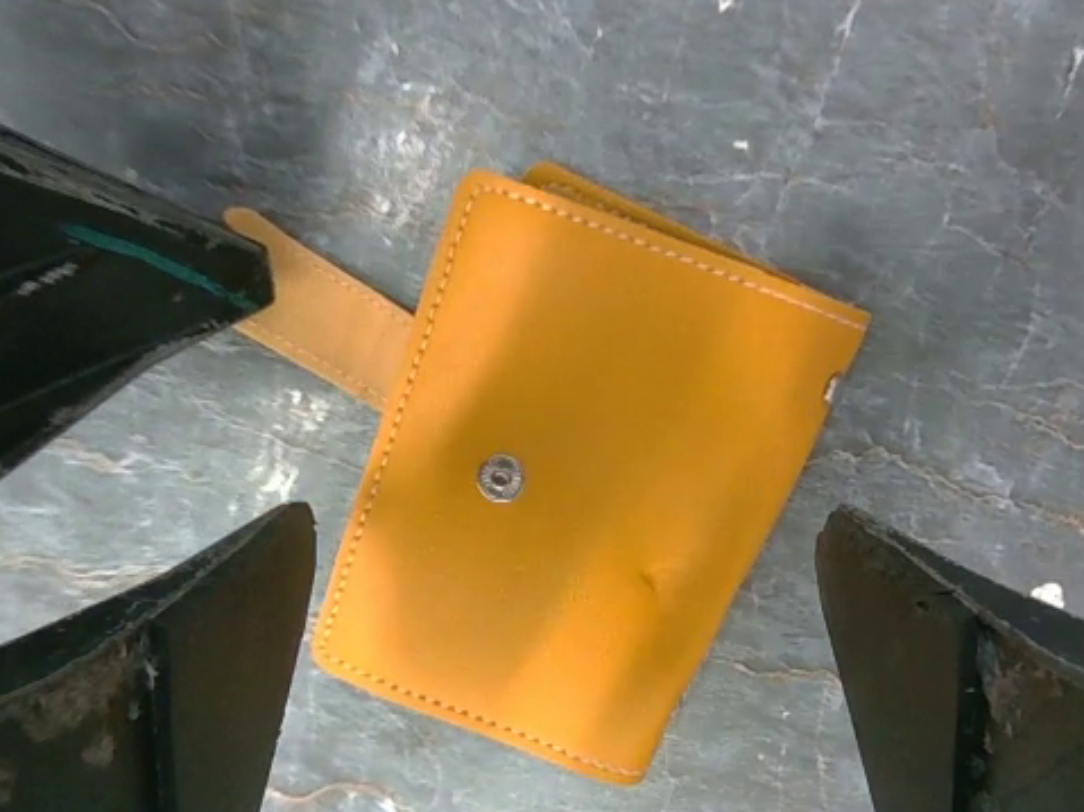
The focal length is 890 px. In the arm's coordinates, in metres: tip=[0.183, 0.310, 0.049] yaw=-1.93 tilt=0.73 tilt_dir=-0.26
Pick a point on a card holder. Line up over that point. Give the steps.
Card holder: pixel (607, 396)
Spot straight below the gripper: (572, 500)
Gap right in the picture ≈ 0.007 m
Gap up in the picture ≈ 0.020 m
Picture right, in the arm's axes = (cos(yaw), sin(yaw)) = (cos(-1.93), sin(-1.93)) = (-0.352, -0.936)
Picture up, in the arm's axes = (-sin(yaw), cos(yaw)) = (0.936, -0.352)
Move = gap right * picture right + gap up * picture up = 0.007 * (-0.352, -0.936) + 0.020 * (0.936, -0.352) = (0.016, -0.014) m
New position = tip + move = (0.183, 0.310) + (0.016, -0.014) = (0.199, 0.296) m
Distance to move = sqrt(0.016^2 + (-0.014)^2) = 0.021 m
Lined up before the move (within 0.02 m)? 0.021 >= 0.02, so no
